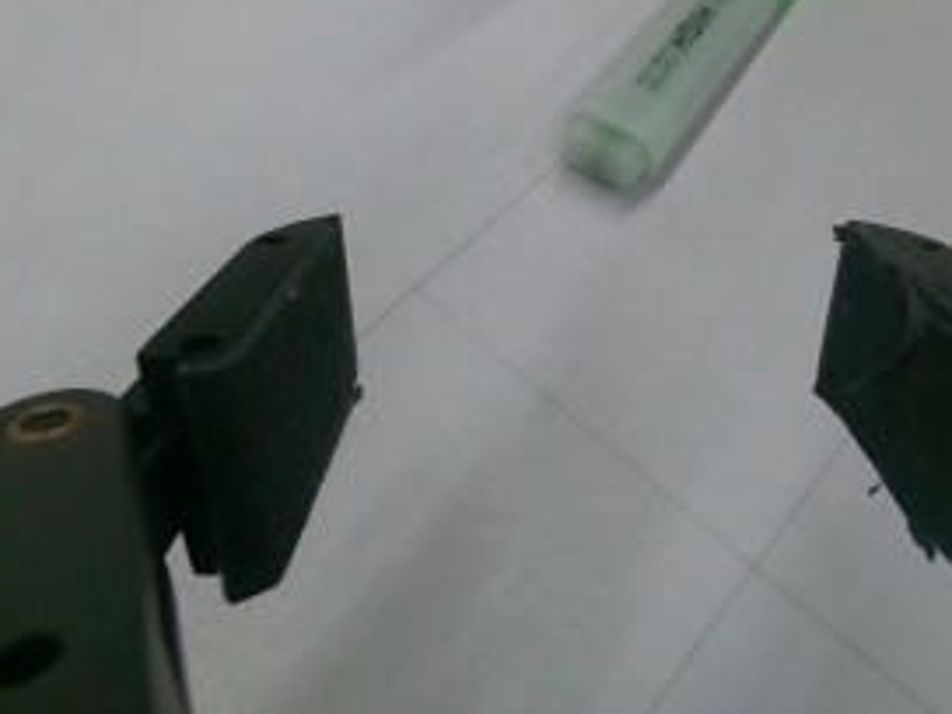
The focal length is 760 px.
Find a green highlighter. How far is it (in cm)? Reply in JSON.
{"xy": [638, 110], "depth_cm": 17.9}
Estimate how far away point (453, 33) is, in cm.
21.0
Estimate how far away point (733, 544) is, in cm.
14.9
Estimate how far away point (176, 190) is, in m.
0.18
